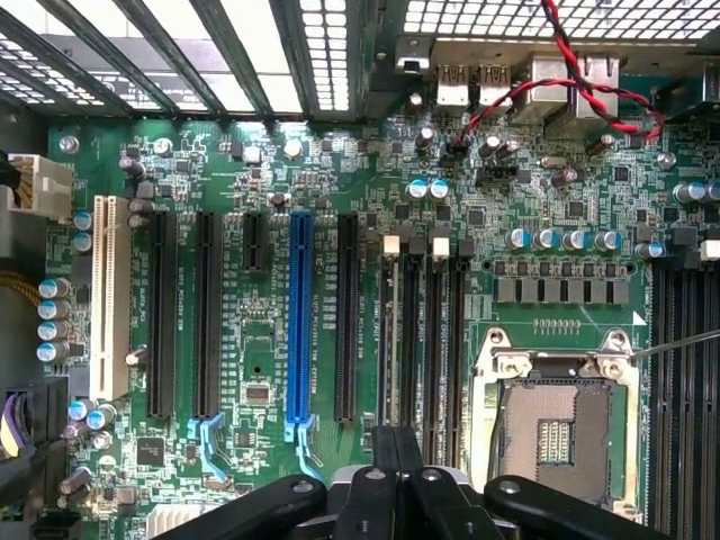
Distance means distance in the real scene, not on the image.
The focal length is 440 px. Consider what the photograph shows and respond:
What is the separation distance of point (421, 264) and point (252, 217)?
0.076 metres

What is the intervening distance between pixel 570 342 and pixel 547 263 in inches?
1.49

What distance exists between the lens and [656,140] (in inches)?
7.93

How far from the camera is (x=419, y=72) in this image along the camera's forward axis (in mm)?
176

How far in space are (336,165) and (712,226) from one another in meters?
0.176

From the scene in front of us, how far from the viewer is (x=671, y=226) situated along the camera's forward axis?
0.202m

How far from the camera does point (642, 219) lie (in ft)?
0.660

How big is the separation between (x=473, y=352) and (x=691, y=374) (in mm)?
101

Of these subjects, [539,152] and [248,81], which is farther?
[539,152]

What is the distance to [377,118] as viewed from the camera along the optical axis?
201 millimetres

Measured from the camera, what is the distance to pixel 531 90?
17.4cm

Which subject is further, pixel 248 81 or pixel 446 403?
pixel 446 403

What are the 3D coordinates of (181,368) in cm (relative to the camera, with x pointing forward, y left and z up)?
(19.9, 8.0, -4.2)

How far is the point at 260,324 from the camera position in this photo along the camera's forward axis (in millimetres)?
200

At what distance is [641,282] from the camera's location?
0.202m

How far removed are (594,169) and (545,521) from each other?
0.544 feet

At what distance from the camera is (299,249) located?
19.2 centimetres

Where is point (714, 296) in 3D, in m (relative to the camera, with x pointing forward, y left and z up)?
(0.199, -0.162, -0.010)

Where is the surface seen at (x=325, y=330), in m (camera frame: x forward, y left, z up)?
(0.201, 0.015, -0.025)

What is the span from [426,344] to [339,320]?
0.041 meters

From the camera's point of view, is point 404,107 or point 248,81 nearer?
point 248,81
